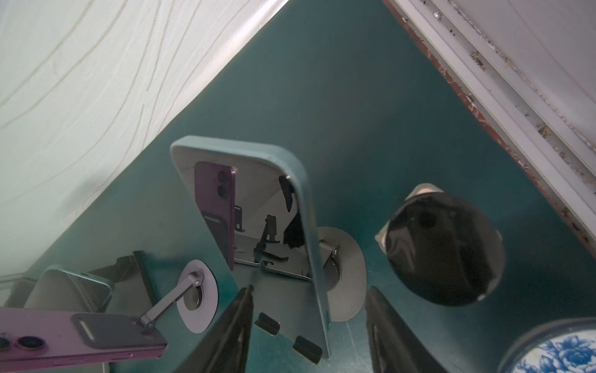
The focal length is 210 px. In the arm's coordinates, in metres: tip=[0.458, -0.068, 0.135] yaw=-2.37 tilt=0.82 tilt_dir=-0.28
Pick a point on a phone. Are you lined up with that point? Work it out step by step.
Phone: pixel (258, 193)
Going straight down, the gripper lands at: (311, 295)
Gap right in the picture ≈ -0.005 m
Gap up in the picture ≈ 0.041 m
Picture right, in the arm's axes = (cos(yaw), sin(yaw)) = (cos(-2.37), sin(-2.37)) = (-0.717, -0.697)
Picture up, in the arm's axes = (-sin(yaw), cos(yaw)) = (0.697, -0.717)
Move = gap right × picture right + gap up × picture up = -0.005 × (-0.717, -0.697) + 0.041 × (0.697, -0.717) = (0.032, -0.026) m
New position = tip + move = (0.458, -0.068) + (0.032, -0.026) = (0.490, -0.094) m
Length of the move = √(0.032² + (-0.026)²) = 0.041 m
Lined up (within 0.02 m)? 0.041 ≥ 0.02, so no
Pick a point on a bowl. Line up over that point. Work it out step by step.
Bowl: pixel (555, 352)
Going straight down, the gripper lands at: (311, 295)
Gap right in the picture ≈ 0.114 m
Gap up in the picture ≈ -0.042 m
Picture right, in the arm's axes = (cos(yaw), sin(yaw)) = (cos(-2.37), sin(-2.37)) = (-0.717, -0.697)
Picture up, in the arm's axes = (-sin(yaw), cos(yaw)) = (0.697, -0.717)
Move = gap right × picture right + gap up × picture up = 0.114 × (-0.717, -0.697) + (-0.042) × (0.697, -0.717) = (-0.111, -0.049) m
New position = tip + move = (0.458, -0.068) + (-0.111, -0.049) = (0.347, -0.117) m
Length of the move = √((-0.111)² + (-0.049)²) = 0.121 m
Already lined up (within 0.02 m)? 0.121 ≥ 0.02, so no
